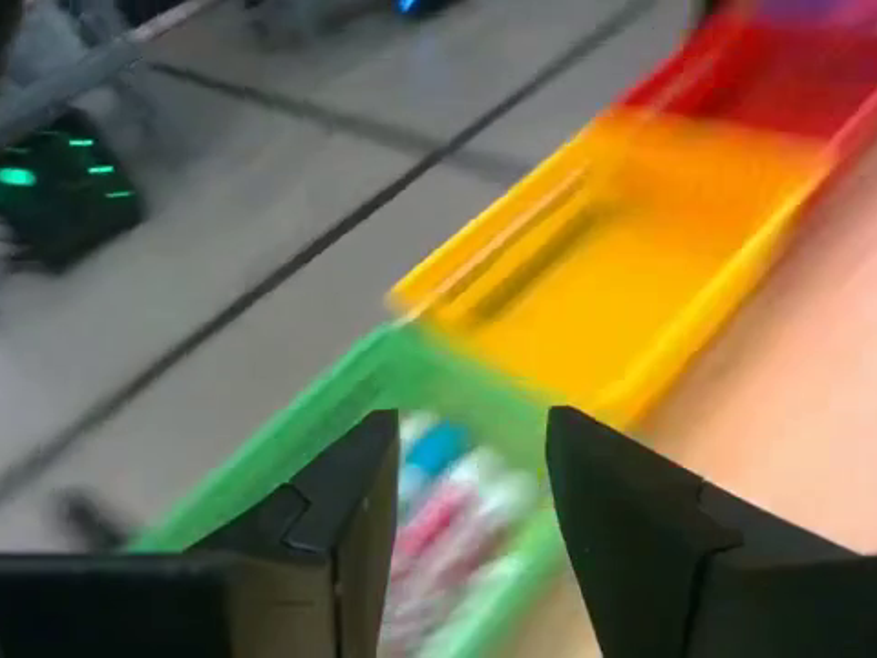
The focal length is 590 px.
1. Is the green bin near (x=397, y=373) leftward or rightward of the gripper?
left
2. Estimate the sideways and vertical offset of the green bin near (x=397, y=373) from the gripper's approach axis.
2.2 centimetres left, 4.6 centimetres down
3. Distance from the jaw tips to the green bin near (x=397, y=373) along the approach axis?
13.5 centimetres
